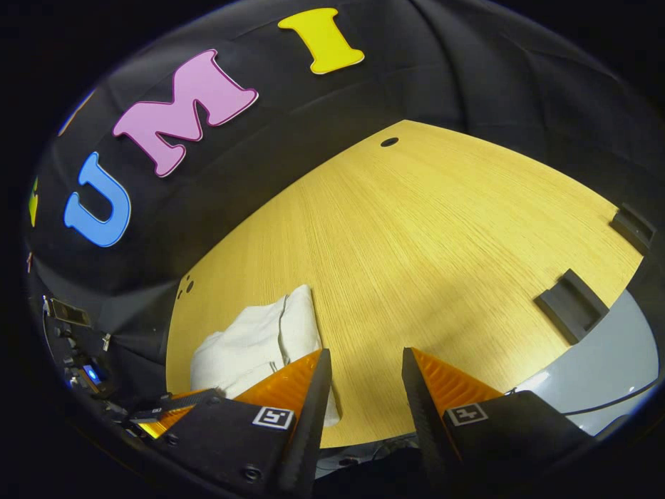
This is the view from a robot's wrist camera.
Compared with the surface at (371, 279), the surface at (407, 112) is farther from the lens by 33.4 centimeters.
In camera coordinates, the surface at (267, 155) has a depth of 60.3 centimeters.
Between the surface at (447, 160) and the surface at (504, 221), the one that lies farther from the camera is the surface at (447, 160).
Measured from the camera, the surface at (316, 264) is 40.3 centimeters away.
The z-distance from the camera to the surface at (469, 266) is 22.9 centimeters.
